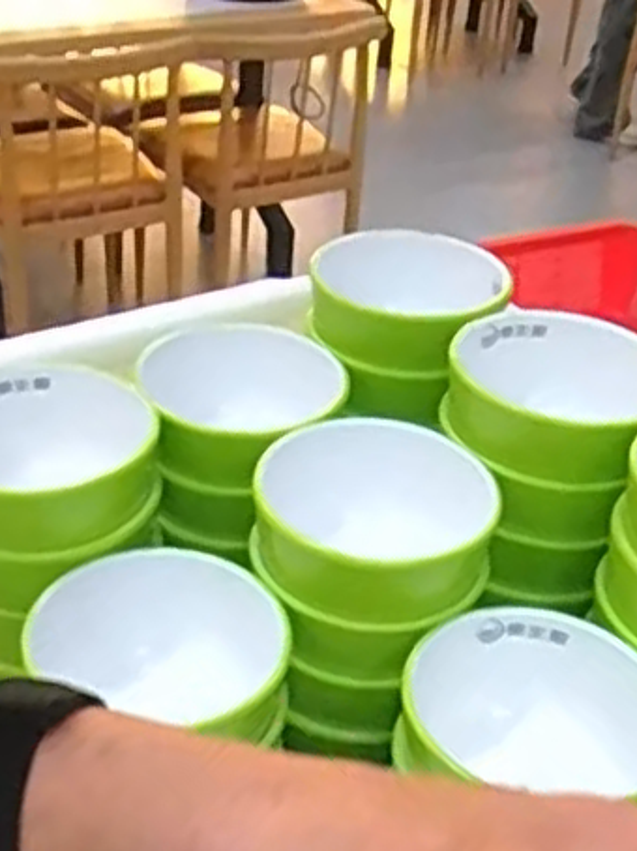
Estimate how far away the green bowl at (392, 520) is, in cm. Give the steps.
Edges: (255, 517), (499, 517)
Actual size ≈ 11.1 cm
Size in the image = 499 - 255 = 244 px
Focal length ≈ 1160 px
Depth = focal length · actual size / size in the image = 1160 · 11.1 / 244 = 52.8 cm
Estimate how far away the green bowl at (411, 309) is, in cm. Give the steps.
Edges: (311, 292), (513, 292)
Actual size ≈ 11.1 cm
Size in the image = 513 - 311 = 202 px
Depth = focal length · actual size / size in the image = 1160 · 11.1 / 202 = 63.7 cm
